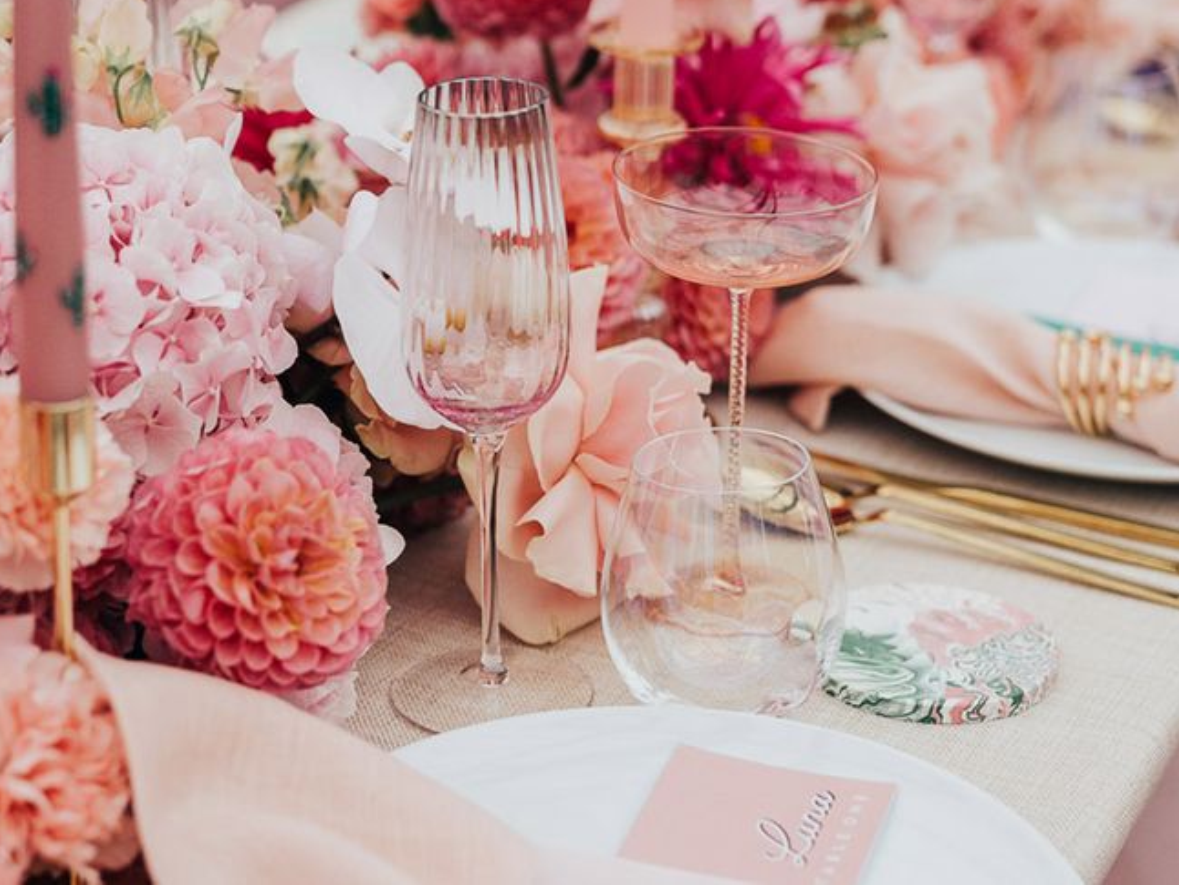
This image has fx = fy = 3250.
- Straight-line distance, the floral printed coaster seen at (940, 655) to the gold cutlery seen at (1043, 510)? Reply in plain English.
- approx 0.5 feet
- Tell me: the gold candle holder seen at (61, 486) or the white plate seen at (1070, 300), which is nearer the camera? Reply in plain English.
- Should be the gold candle holder.
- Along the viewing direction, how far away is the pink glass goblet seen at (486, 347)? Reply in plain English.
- Approximately 3.6 feet.
